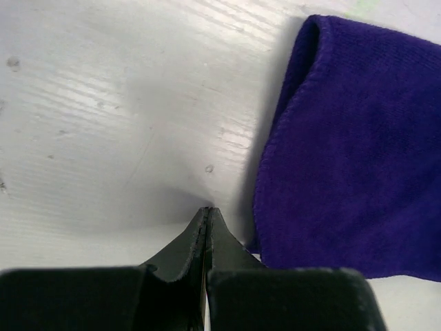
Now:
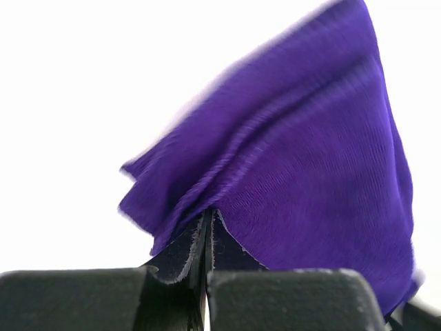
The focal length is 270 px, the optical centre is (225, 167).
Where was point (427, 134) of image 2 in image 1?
out of view
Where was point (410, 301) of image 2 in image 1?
out of view
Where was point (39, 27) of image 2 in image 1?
out of view
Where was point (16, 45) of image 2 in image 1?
out of view
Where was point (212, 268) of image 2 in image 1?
on the gripper
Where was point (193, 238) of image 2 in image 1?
on the gripper
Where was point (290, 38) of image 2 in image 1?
out of view
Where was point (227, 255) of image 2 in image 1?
on the gripper
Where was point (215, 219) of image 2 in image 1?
on the gripper
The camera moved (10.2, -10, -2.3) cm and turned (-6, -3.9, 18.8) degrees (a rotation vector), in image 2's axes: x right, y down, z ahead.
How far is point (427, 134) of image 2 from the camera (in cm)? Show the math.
Same point in image 1: out of view, so can't triangulate
Estimated depth ≈ 18.1 cm
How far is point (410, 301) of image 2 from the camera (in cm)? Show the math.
Same point in image 1: out of view, so can't triangulate
Estimated depth ≈ 23.1 cm
